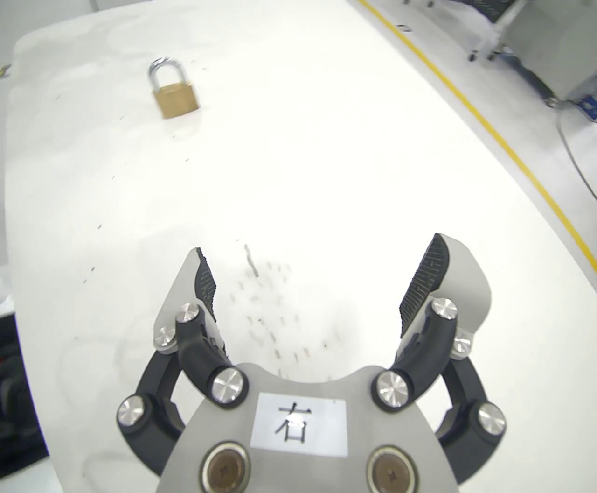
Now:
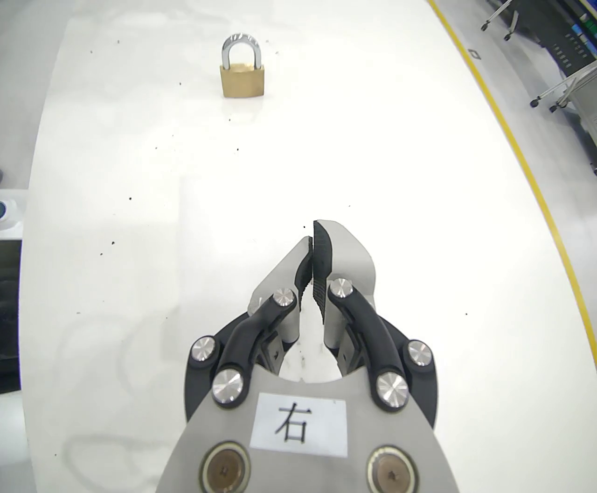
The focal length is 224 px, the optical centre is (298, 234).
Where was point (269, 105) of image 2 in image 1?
[206, 115]
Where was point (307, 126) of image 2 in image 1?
[245, 124]
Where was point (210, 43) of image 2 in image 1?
[140, 75]
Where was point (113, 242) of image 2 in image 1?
[93, 268]
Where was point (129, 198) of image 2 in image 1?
[98, 226]
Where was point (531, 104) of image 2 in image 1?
[470, 59]
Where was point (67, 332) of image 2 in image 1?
[67, 358]
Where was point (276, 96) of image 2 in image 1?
[212, 106]
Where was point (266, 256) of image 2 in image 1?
[232, 243]
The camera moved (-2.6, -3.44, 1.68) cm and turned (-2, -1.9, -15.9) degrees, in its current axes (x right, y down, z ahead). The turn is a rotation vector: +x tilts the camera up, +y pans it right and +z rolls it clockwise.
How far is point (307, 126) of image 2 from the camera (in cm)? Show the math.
Same point in image 1: (245, 124)
Lens distortion: small
With the camera's turn undone = (245, 124) rotated by (2, 1.9, 15.9) degrees = (285, 105)
Disparity in x = 285 - 307 = -22 px
Pixels from centre = 285 - 298 = -13 px
Depth = (focal length · move right - pixels from centre · move ahead) / disparity = (224 · (-2.6) - (-13) · 1.68) / (-22) = (-582.4 - (-21.84)) / (-22) = -560.56 / (-22) = 25.5 cm
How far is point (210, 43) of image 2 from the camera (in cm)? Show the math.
Same point in image 1: (140, 75)
Lens distortion: too large to triangulate
Depth ≈ 26.6 cm
